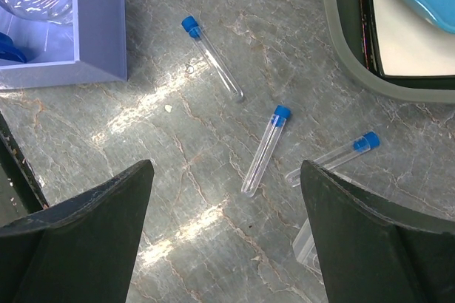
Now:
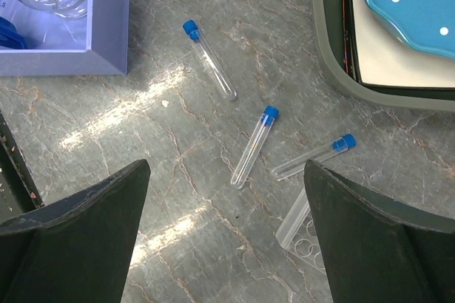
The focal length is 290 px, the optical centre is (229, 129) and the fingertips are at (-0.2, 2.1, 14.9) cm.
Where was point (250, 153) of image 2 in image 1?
[261, 157]
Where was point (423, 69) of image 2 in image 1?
out of view
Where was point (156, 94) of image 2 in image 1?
[158, 98]
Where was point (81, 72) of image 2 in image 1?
[81, 81]
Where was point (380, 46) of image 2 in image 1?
[405, 29]
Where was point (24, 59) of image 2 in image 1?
[25, 71]
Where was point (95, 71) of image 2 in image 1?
[95, 78]
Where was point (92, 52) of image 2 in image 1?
[82, 63]
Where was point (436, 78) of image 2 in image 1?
out of view
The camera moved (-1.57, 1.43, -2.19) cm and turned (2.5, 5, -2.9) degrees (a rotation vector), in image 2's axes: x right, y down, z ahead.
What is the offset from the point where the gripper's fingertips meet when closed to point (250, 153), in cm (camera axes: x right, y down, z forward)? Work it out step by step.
Same point in image 1: (261, 157)
Lens distortion: small
Corrected for the turn = (261, 157) rotated by (-2.5, -5, 2.9) degrees = (234, 171)
Parallax in y = 171 - 153 = 18 px
Pixels from centre = 171 - 129 = 42 px
Depth = (focal length · move down - pixels from centre · move ahead) / parallax = (290 · 1.43 - 42 · (-2.19)) / 18 = (414.7 - (-91.98)) / 18 = 506.68 / 18 = 28.1 cm
Right of the camera = (x - centre x) · depth / focal length = (250 - 229) · 28.1 / 290 = 2.0 cm
Down from the camera = (y - centre y) · depth / focal length = (153 - 129) · 28.1 / 290 = 2.3 cm
Offset = (right, down, depth) - fingertips = (2.0, 2.3, 28.1) - (-0.2, 2.1, 14.9) = (2.2, 0.2, 13.2) cm
If I closed now, would that point be between the fingertips? no
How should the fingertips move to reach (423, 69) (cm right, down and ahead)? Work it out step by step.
Same point in image 1: out of view, so can't triangulate
Depth ≈ 25.1 cm
Right of the camera ≈ 17.0 cm
Down from the camera ≈ -5.2 cm
Offset = (right, down, depth) - fingertips = (17.0, -5.2, 25.1) - (-0.2, 2.1, 14.9) = (17.2, -7.3, 10.2) cm
If I closed now, would that point be between the fingertips? no
